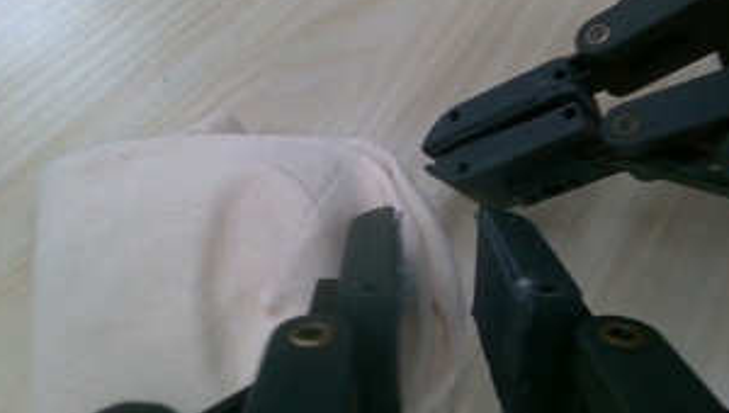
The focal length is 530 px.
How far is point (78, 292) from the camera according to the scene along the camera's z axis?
9.5 centimetres

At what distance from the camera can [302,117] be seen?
0.541 feet

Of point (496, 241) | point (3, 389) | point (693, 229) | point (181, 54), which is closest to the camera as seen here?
point (496, 241)

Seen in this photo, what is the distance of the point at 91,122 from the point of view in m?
0.163

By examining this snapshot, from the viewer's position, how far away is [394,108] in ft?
0.548

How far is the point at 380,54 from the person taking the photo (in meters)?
0.177

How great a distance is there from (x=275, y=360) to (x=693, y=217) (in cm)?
14.4

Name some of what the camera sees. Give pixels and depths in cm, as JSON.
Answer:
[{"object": "small folded pale pink cloth", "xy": [200, 280], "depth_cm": 9.0}]

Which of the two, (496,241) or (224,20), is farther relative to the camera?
(224,20)

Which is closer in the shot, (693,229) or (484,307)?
(484,307)

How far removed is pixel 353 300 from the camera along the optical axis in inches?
2.80

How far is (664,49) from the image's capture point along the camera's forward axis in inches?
4.40

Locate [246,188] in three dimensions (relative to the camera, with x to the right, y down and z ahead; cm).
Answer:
(-2.1, -0.3, 9.5)

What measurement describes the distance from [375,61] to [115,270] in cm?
11.1

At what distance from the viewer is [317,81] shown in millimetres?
171

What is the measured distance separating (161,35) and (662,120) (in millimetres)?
153

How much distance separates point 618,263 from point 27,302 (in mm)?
160

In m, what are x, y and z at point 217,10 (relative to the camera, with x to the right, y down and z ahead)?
(-0.050, -0.067, 0.184)
